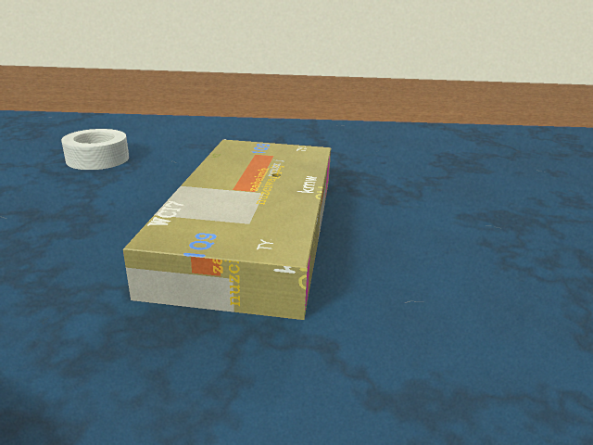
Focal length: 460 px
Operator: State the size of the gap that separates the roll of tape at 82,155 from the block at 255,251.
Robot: About 8.7 cm
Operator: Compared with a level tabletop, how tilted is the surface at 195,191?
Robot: About 0 deg
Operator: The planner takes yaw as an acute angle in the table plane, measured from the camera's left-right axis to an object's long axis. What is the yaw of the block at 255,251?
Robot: About 83 deg
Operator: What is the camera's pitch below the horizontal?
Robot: About 27 deg
